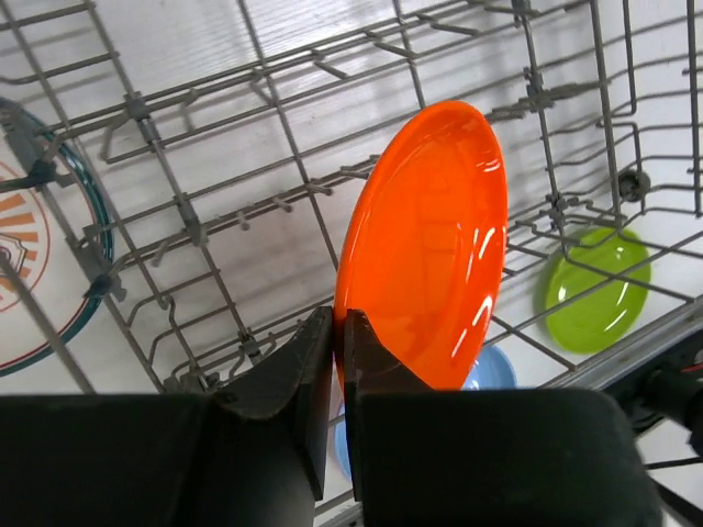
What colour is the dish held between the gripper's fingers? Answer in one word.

Orange

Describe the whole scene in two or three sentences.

A black gripper holds an orange plate upright over a grey wire dish rack. A green dish and part of something blue can be seen on the right and near the bottom, beyond the wires. At the left edge is part of a round white item with a dark green rim and an orange design, and the surface beneath the rack is white.

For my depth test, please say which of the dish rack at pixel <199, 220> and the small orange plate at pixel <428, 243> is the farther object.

The dish rack

